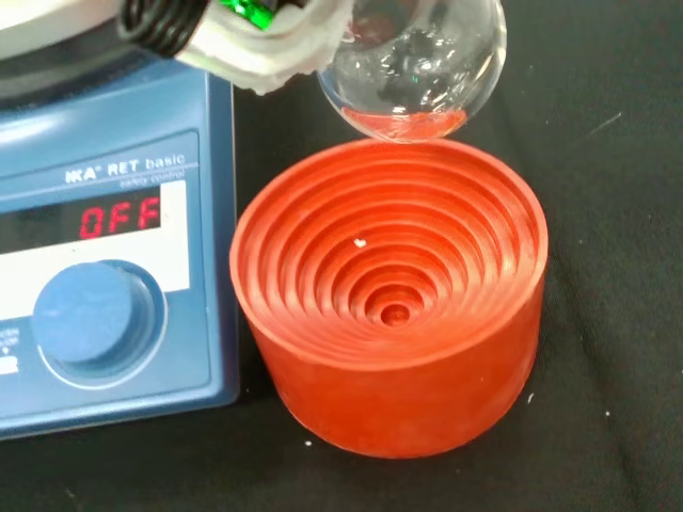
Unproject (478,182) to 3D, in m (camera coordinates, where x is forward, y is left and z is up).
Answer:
(0.212, -0.044, 0.024)

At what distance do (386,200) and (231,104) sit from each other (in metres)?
0.093

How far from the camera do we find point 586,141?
28.5 cm

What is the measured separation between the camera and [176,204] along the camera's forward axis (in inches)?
8.83

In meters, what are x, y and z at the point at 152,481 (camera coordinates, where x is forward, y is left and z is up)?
(0.210, 0.061, -0.072)

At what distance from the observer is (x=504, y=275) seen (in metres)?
0.191

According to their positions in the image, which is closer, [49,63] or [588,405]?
[588,405]

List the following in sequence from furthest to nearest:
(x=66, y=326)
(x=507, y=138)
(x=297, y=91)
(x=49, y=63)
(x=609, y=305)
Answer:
(x=297, y=91) → (x=507, y=138) → (x=49, y=63) → (x=609, y=305) → (x=66, y=326)

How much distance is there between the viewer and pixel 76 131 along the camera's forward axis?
246 mm

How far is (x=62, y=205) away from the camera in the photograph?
0.230 m

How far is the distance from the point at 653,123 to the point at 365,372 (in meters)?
0.195

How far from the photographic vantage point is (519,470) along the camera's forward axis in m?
0.194

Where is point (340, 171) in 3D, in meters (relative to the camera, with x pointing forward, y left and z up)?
(0.225, 0.001, 0.030)

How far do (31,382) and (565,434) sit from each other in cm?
16.6

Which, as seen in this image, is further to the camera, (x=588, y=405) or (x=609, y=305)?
(x=609, y=305)

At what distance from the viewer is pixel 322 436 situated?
209mm

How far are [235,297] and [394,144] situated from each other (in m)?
0.076

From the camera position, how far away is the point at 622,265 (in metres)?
0.238

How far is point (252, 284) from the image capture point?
0.200 meters

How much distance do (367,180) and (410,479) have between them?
0.098m

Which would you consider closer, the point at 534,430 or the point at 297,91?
the point at 534,430

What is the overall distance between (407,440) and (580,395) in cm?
5.8

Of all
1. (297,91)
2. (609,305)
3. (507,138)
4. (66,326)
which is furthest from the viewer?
(297,91)
